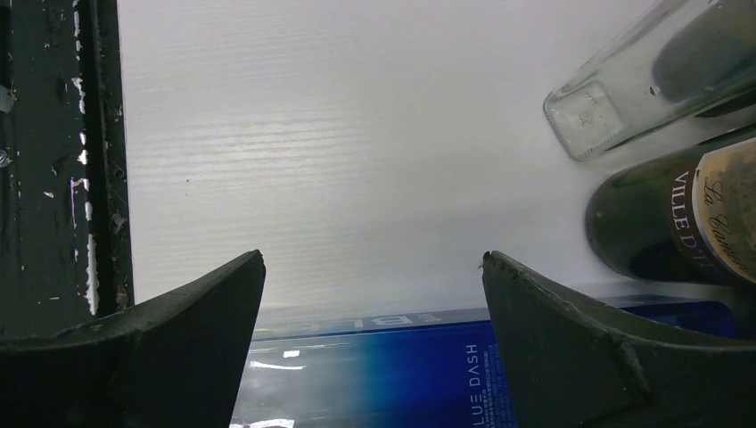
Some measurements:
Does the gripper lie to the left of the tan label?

Yes.

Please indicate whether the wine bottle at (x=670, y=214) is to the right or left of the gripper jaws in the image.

Right.

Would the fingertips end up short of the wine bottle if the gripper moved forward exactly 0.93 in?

Yes.

